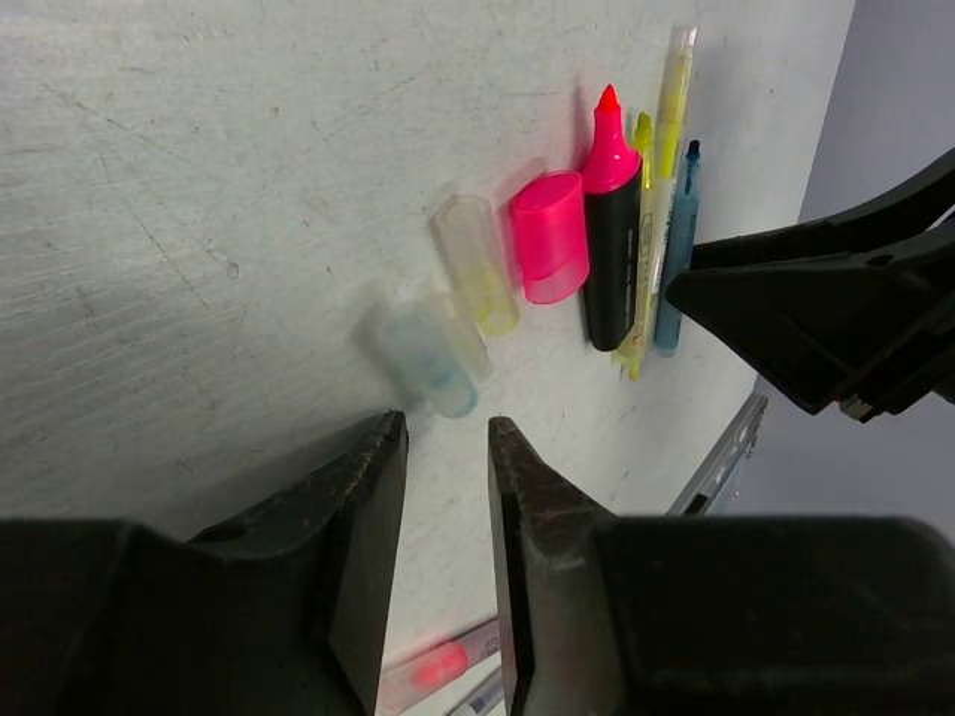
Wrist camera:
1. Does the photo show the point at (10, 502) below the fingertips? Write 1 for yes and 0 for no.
1
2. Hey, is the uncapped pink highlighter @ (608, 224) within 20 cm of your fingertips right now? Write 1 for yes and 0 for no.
1
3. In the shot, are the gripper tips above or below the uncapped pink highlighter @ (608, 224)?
below
